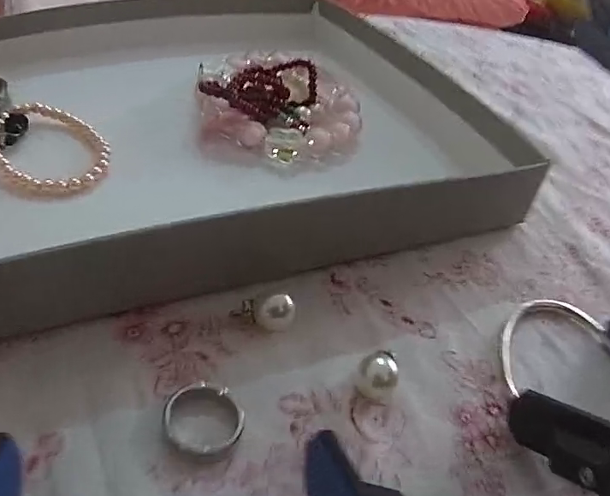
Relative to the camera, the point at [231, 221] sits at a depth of 14.3 cm.
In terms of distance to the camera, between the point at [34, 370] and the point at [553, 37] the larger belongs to the point at [553, 37].
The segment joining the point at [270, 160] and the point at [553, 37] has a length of 226.0 cm.
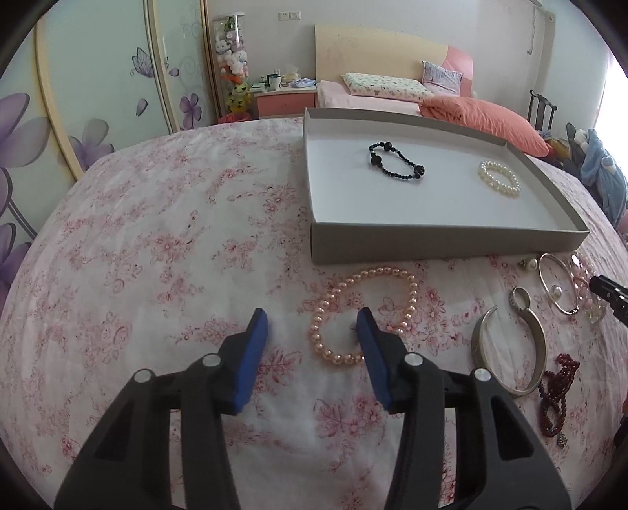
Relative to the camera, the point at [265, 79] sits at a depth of 157.5 cm.
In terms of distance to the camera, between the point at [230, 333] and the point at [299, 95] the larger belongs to the point at [299, 95].
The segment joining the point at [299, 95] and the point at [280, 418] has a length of 187.7 cm.
